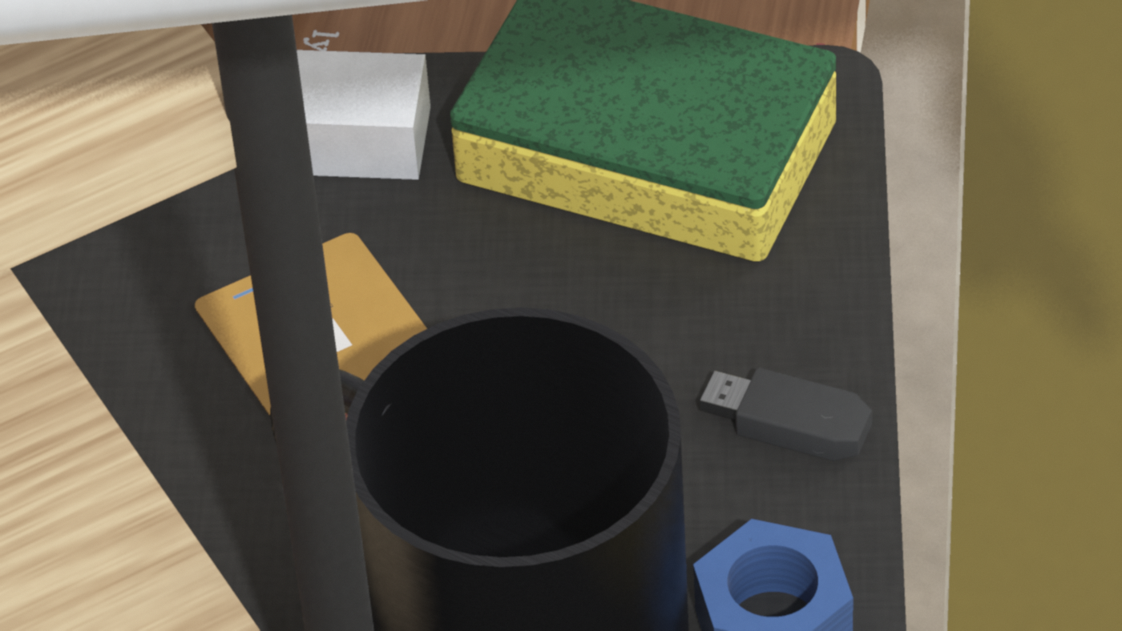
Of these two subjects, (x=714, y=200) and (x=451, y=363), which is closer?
(x=451, y=363)

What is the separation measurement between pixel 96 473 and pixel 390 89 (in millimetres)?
159

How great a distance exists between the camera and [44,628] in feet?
3.716

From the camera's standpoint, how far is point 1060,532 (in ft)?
6.885

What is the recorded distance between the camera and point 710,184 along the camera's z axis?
1.210 meters

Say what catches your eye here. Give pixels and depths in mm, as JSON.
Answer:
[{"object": "nut", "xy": [772, 569], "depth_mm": 1140}]

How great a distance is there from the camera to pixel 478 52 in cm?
129.2

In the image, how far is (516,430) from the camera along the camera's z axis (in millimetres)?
1131

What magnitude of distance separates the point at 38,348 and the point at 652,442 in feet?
0.662

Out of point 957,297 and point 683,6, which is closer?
point 683,6

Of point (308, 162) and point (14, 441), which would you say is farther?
point (14, 441)

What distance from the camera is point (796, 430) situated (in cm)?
117.3

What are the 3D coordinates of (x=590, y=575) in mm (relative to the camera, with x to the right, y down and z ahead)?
(7, 65, 1051)

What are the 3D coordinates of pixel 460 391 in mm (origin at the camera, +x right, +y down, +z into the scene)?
(-27, 20, 1114)

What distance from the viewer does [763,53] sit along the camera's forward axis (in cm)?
124.5

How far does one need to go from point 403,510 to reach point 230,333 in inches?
4.49

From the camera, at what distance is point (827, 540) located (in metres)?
1.132
